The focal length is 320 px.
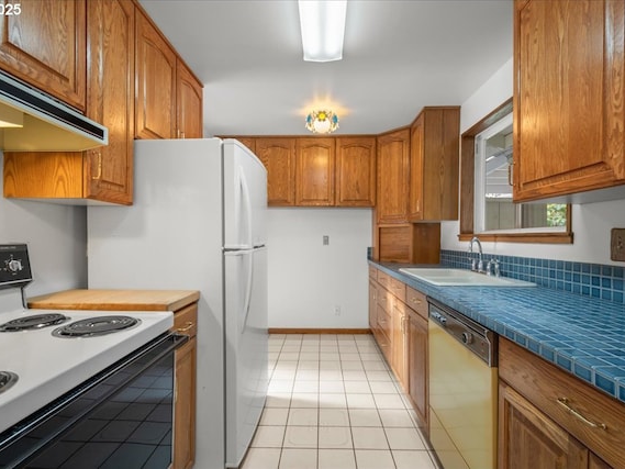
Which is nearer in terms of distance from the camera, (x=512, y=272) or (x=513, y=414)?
(x=513, y=414)

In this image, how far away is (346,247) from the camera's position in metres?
4.04

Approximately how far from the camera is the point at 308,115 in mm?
2897

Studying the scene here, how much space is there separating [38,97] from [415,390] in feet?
7.40

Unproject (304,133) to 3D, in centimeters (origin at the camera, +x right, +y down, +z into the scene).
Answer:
(-8, -115, 365)

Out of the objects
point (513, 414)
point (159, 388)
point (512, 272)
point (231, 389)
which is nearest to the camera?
point (513, 414)

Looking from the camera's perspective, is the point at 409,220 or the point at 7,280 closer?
the point at 7,280

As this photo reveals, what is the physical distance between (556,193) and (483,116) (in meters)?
1.44

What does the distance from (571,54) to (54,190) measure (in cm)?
204

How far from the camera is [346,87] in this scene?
2.43 meters

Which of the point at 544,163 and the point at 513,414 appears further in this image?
the point at 544,163

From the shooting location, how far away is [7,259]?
130cm

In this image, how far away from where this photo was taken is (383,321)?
305 centimetres

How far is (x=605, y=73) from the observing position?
0.95 metres

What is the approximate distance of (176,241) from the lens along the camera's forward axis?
5.43 ft

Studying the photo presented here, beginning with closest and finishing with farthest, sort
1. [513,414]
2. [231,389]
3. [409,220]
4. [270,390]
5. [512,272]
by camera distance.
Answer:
[513,414]
[231,389]
[512,272]
[270,390]
[409,220]

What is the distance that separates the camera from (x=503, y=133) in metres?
2.45

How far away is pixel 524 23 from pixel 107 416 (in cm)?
209

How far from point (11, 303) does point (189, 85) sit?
1659 millimetres

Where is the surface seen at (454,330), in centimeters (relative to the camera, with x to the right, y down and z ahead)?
(61, 41, 137)

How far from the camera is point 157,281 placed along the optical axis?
166cm

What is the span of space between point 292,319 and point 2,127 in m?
3.36

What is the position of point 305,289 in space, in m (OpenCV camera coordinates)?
(-0.08, 0.69, 4.05)
